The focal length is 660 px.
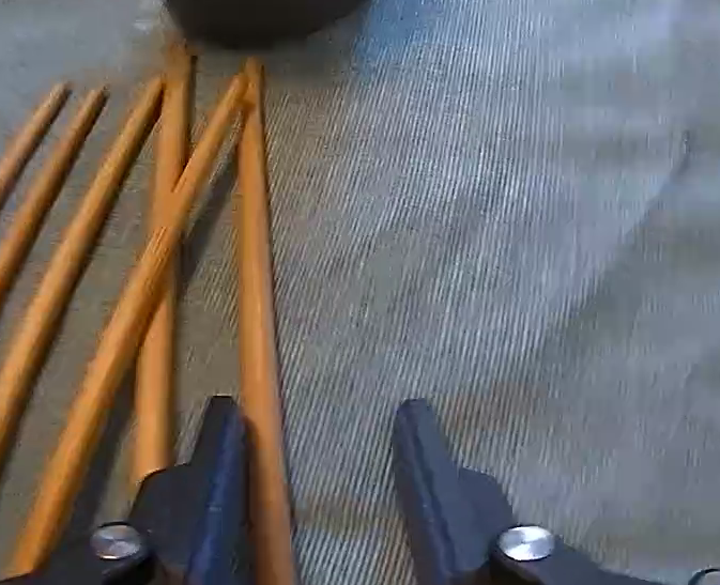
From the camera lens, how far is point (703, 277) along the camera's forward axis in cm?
13.7

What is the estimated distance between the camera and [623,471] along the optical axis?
0.120 m

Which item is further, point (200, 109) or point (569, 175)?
point (200, 109)

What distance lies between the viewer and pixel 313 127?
172 mm

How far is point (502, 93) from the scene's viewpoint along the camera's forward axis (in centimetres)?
17.0

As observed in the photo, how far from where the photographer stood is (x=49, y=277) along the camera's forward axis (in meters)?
0.152

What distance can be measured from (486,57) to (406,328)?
3.43 inches

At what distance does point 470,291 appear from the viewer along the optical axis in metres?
0.143

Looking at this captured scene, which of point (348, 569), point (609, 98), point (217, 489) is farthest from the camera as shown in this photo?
point (609, 98)

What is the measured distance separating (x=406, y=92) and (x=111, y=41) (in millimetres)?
106

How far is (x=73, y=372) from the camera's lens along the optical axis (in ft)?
0.473

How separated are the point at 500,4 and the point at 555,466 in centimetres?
13.9

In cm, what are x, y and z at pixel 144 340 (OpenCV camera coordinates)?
(-4.8, 1.1, 14.2)

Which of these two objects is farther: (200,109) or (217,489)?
(200,109)

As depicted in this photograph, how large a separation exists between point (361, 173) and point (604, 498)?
0.096 metres

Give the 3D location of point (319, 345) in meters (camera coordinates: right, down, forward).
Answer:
(-0.009, 0.012, 0.141)

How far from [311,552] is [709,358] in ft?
0.302

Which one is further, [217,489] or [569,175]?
[569,175]

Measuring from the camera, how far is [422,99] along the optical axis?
0.563ft

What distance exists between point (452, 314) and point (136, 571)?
87mm

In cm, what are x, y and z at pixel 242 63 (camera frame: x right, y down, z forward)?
(-3.5, -6.8, 18.6)

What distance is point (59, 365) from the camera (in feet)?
0.478

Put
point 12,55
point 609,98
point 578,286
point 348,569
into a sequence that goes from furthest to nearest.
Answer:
point 12,55 → point 609,98 → point 578,286 → point 348,569
